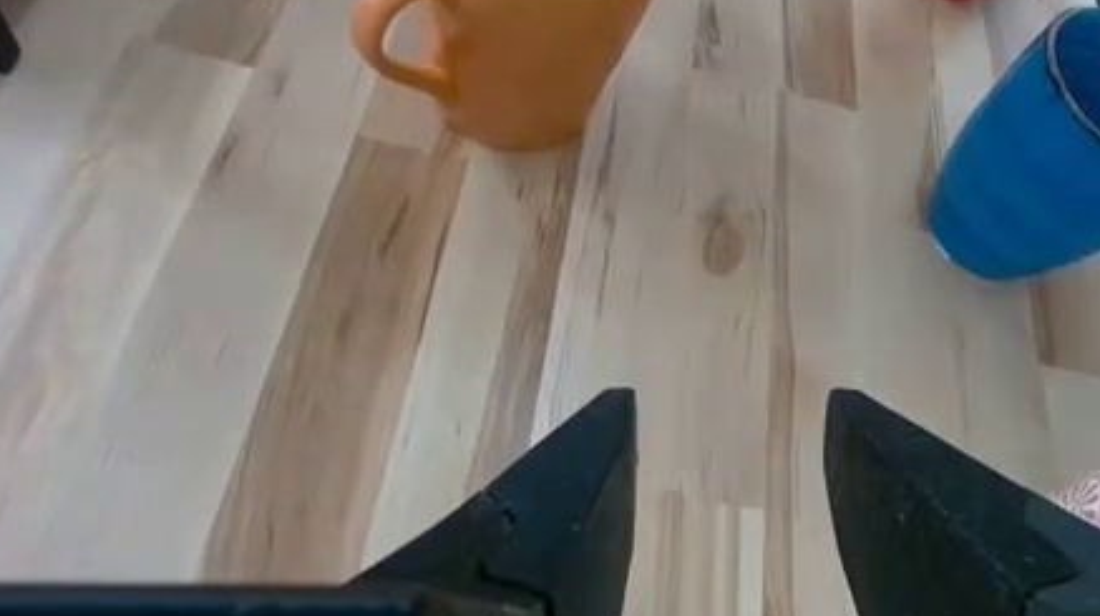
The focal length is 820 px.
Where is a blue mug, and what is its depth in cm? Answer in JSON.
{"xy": [1096, 144], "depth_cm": 29.4}
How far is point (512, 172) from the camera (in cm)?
33.1
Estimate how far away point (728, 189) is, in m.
0.362
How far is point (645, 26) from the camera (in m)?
0.395
